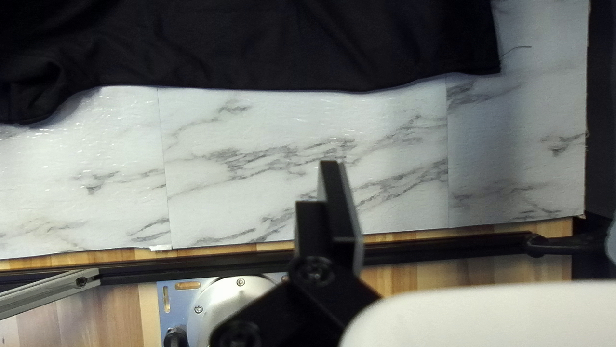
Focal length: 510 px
- Estimate depth: pixel 513,39. Measure in mm.
- 556 mm
- Give the depth of pixel 98,45 relative to the camera. Measure in mm.
- 504 mm
- what's the real distance pixel 119,53 to pixel 296,61
Measure in mm.
- 183 mm
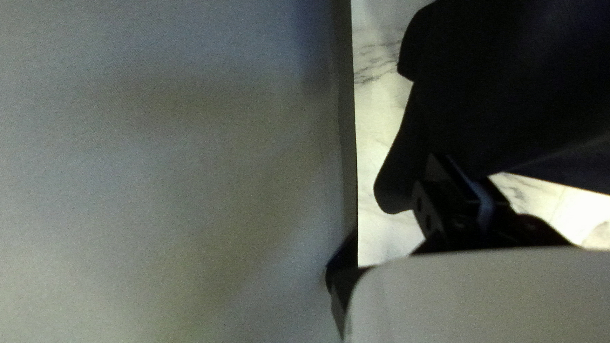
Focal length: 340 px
- Estimate depth: pixel 206,90. Measure in mm.
- 205 mm
- Give the depth of pixel 294,55 relative to the camera. Measure in mm.
- 242 mm
- what's the real distance pixel 294,55 to pixel 253,100
Measure in mm.
- 44 mm
